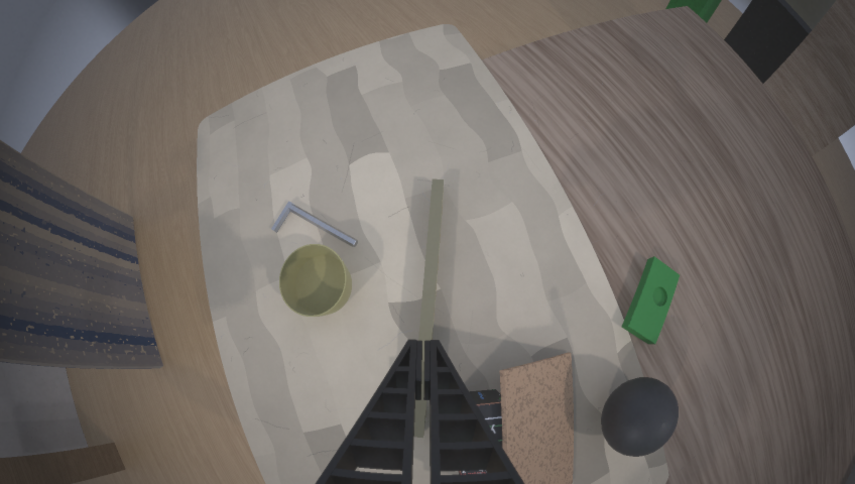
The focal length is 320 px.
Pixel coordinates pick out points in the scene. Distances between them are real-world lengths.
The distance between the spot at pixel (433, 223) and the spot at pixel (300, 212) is 4.9 in.
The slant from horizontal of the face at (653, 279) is 1°.
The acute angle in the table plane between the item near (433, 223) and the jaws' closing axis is 86°.
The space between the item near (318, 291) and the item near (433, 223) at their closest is 2.3 in.
